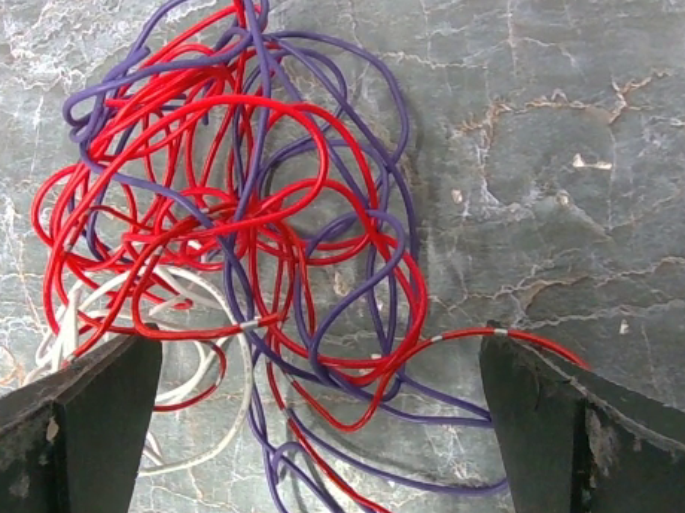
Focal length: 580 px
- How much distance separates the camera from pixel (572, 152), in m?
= 0.149
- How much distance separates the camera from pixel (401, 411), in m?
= 0.163
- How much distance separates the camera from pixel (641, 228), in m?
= 0.143
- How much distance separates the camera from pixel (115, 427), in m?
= 0.116
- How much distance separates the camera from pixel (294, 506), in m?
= 0.175
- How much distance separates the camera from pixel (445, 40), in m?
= 0.162
